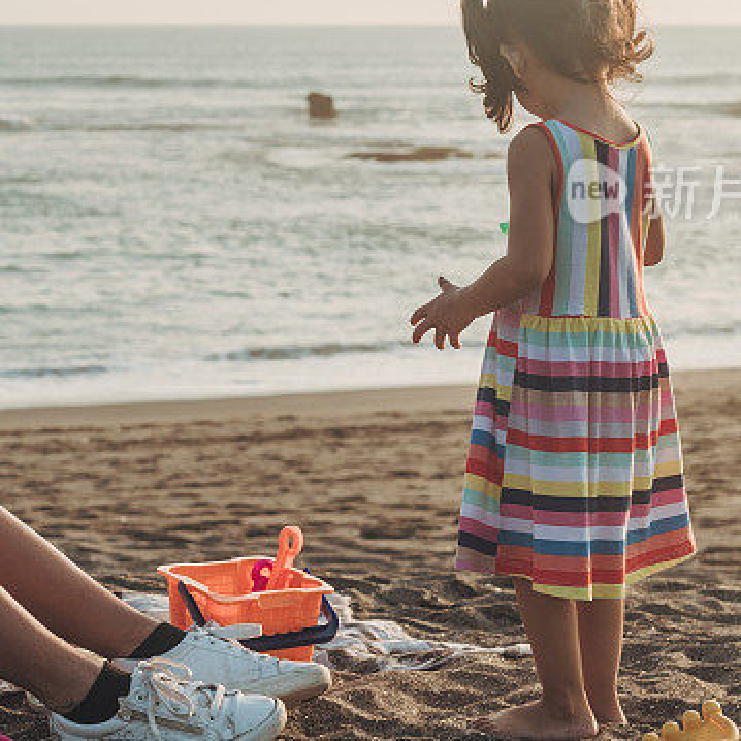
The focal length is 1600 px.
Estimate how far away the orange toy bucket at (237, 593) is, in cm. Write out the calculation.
Opposite edges: (167, 592), (333, 592)
Actual size ≈ 36.4 cm
Size in pixels = 333 - 167 = 166 px
Distance from the camera = focal length * actual size / size in pixels = 1600 * 36.4 / 166 = 350.8 cm
